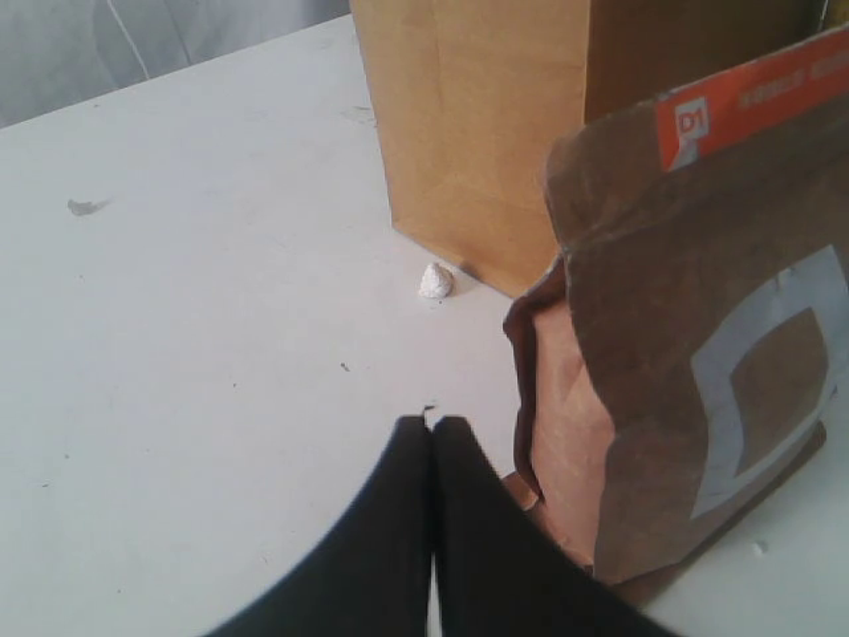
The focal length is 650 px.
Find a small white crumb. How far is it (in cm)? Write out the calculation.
Pixel: (438, 282)
Edge pixels: (432, 297), (443, 267)
Span in the image = sqrt((443 - 432)^2 + (297 - 267)^2) = 32 px
Real span ≈ 1.7 cm
Distance from the camera = focal length * real span / span in the image = 650 * 1.7 / 32 = 34.5 cm
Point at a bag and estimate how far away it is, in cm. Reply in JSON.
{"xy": [682, 337], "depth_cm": 16.1}
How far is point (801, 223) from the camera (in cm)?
17.5
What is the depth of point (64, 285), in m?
0.42
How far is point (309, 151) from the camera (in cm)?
50.3
